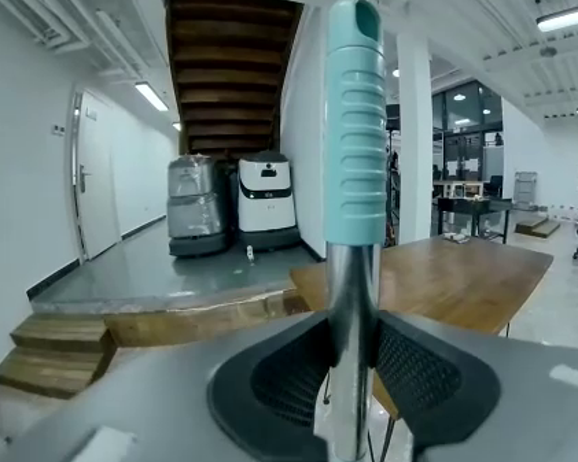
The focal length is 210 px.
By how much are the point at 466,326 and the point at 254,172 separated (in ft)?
6.948

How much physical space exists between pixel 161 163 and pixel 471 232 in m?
5.657

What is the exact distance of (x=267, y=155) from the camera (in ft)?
7.122

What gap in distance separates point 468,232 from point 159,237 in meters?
4.187

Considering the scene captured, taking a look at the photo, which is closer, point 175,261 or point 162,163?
point 175,261

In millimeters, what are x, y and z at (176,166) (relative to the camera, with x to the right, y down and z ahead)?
(-1201, -640, 2101)

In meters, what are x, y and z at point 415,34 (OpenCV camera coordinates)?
(1.074, -1.913, 1.223)

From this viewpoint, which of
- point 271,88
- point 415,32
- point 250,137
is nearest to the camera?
point 415,32

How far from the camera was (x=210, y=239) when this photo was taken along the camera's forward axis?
229.6 cm

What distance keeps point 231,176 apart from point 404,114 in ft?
7.512

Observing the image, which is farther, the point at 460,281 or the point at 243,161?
the point at 243,161

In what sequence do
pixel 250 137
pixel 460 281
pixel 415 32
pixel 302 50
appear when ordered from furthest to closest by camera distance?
pixel 250 137 > pixel 302 50 > pixel 415 32 > pixel 460 281

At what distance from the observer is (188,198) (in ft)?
7.191

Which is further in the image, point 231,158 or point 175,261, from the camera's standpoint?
point 231,158

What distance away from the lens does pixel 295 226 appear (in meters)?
2.452

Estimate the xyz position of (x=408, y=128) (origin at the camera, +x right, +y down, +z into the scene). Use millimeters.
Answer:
(1060, -964, 1546)

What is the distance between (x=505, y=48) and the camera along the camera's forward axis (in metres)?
1.044

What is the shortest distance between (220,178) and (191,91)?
1121 millimetres

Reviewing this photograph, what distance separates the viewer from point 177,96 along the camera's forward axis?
2117mm

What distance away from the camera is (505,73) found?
1.458 metres

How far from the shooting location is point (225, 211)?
247.6 cm

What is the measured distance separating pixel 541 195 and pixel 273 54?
655.2 cm

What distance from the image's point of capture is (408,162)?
64.08 inches
